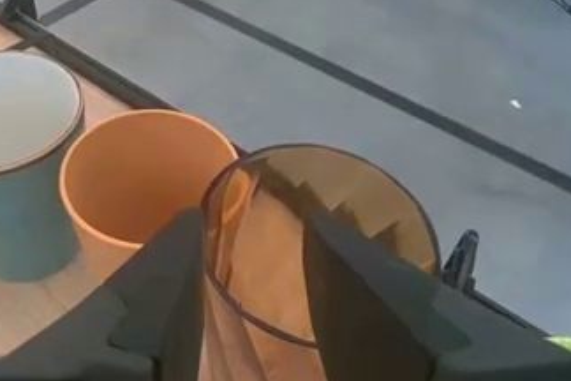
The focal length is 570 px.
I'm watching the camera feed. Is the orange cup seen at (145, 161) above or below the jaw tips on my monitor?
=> In the image, the orange cup seen at (145, 161) is above the jaw tips.
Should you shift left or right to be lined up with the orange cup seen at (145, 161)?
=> The side of the gripper that the orange cup seen at (145, 161) is on is the left.
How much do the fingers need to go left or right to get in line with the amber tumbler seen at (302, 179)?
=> The left/right gap between the gripper fingers and the amber tumbler seen at (302, 179) measures 28mm right.
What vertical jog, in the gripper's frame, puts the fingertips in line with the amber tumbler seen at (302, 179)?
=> For the arm to point straight at the amber tumbler seen at (302, 179), its up/down shift in the gripper's frame is 47mm down.
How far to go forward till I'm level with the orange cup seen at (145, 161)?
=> Looking down the gripper's axis, the fingertips are behind the orange cup seen at (145, 161) by 184mm.
